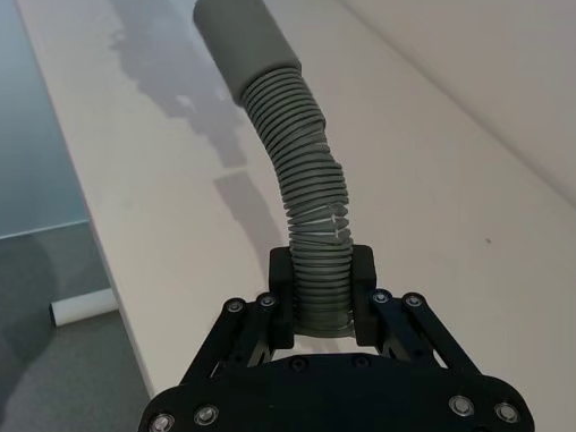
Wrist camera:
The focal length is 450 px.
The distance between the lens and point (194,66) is 18.5 in.
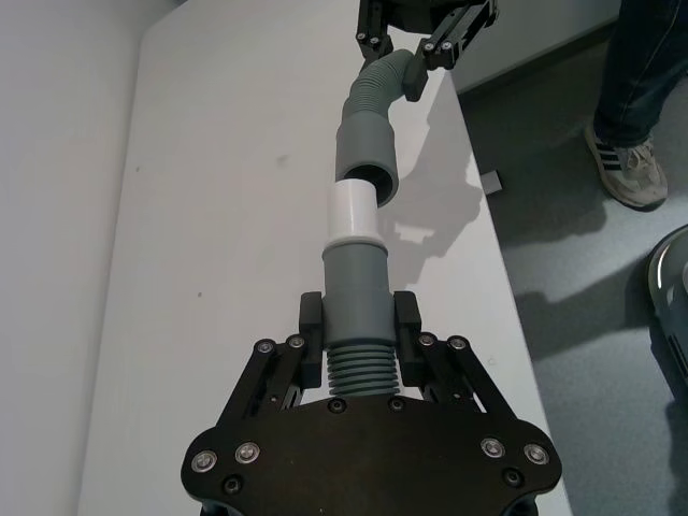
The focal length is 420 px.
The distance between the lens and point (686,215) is 34.1 in.
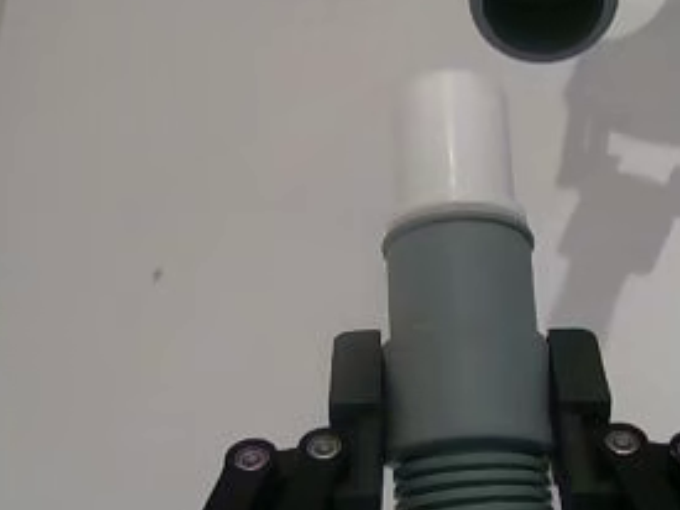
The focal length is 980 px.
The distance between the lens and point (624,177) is 13.7 in.
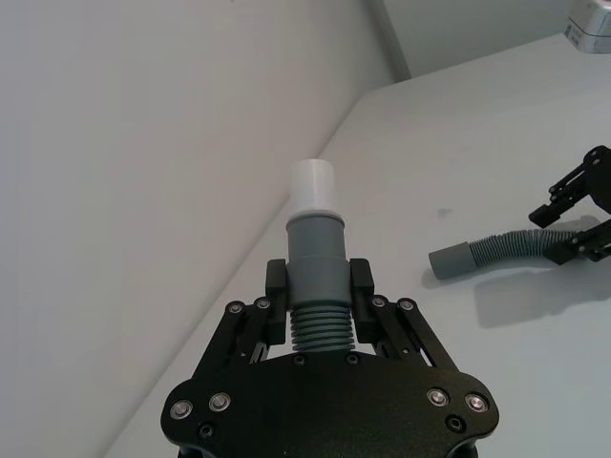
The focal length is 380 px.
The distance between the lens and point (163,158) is 17.6 in.
